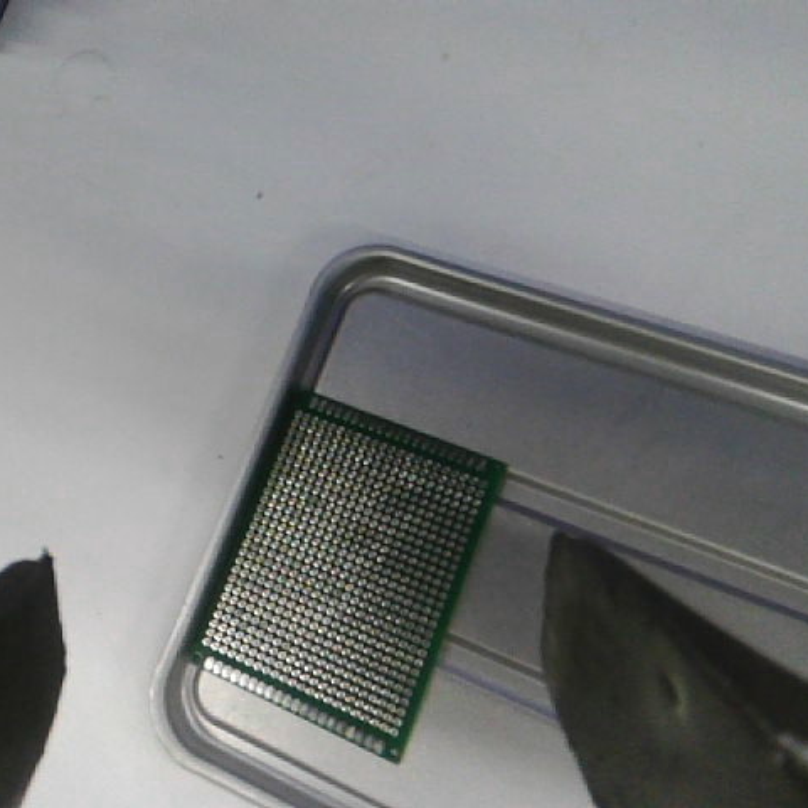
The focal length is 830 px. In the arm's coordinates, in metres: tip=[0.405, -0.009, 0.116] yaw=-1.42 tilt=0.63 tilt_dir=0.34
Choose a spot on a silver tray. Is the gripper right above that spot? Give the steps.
Silver tray: at (652, 438)
Spot straight below the gripper: (362, 609)
Offset right in the image ~ 0.077 m
Offset up in the image ~ 0.041 m
Image right, in the arm's axes = (cos(yaw), sin(yaw)) = (cos(-1.42), sin(-1.42)) = (0.150, -0.989)
Image up, in the arm's axes = (-sin(yaw), cos(yaw)) = (0.989, 0.150)
Move = offset right * image right + offset up * image up = 0.077 * (0.150, -0.989) + 0.041 * (0.989, 0.150) = (0.052, -0.070) m
New position = tip + move = (0.405, -0.009) + (0.052, -0.070) = (0.457, -0.079) m
Length of the move = sqrt(0.052**2 + (-0.070)**2) = 0.087 m
Lined up (within 0.02 m)? 0.087 >= 0.02, so no
